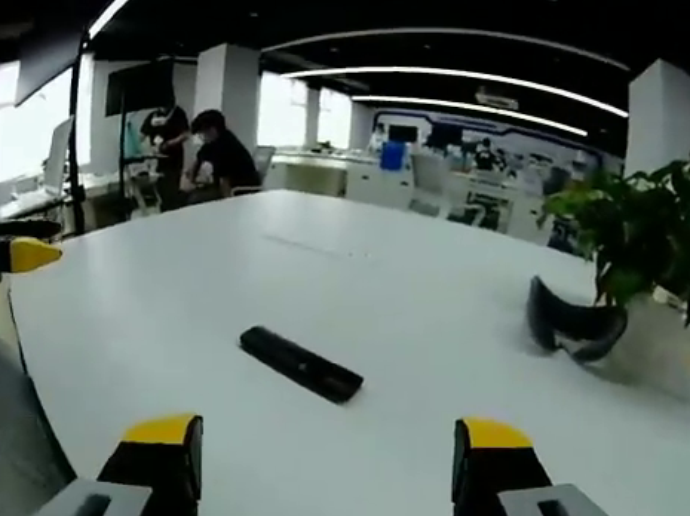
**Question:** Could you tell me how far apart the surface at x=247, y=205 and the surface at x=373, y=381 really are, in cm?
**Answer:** Around 89.2 centimeters, point to point.

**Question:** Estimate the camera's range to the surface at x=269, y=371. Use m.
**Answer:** The camera is 0.312 meters from the surface at x=269, y=371.

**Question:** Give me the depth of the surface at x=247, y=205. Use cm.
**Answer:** Approximately 105.7 centimeters.

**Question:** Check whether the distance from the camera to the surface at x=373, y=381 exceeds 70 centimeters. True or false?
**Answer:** False.

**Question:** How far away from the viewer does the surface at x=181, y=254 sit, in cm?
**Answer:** Approximately 58.8 centimeters.

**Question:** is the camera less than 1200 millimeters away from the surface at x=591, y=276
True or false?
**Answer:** True.

